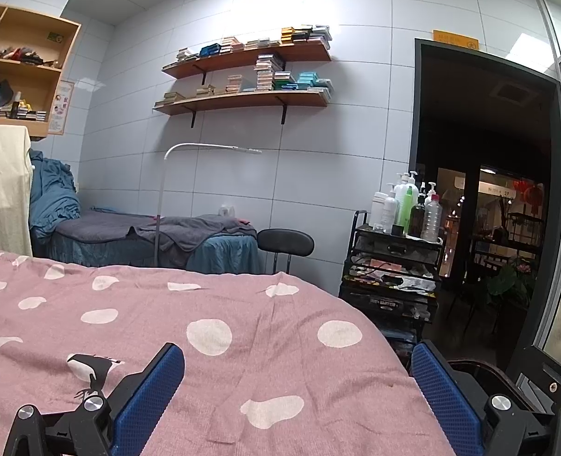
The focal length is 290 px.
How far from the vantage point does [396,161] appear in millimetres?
1407

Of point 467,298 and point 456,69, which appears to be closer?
point 456,69

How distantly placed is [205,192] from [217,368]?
1624 mm

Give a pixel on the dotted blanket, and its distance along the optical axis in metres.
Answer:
(250, 332), 0.413 metres

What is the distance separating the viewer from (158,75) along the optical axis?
2.019 metres

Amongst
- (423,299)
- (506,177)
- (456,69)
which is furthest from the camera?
(506,177)

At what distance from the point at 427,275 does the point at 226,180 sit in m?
1.327

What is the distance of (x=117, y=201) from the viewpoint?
222.4 cm

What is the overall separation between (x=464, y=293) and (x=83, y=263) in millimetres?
3718

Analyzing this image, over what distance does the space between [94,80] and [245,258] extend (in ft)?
9.548

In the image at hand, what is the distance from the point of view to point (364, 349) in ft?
1.153

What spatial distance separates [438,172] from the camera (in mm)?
3902

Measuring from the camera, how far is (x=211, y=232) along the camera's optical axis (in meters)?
1.224

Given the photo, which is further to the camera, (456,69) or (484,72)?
(456,69)

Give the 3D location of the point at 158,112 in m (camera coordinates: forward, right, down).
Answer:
(2.013, -0.978, -0.948)

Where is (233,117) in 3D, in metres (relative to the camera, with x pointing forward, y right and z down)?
(1.756, -0.310, -0.731)

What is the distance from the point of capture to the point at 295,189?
162.3 centimetres

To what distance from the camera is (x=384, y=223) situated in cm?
109.7
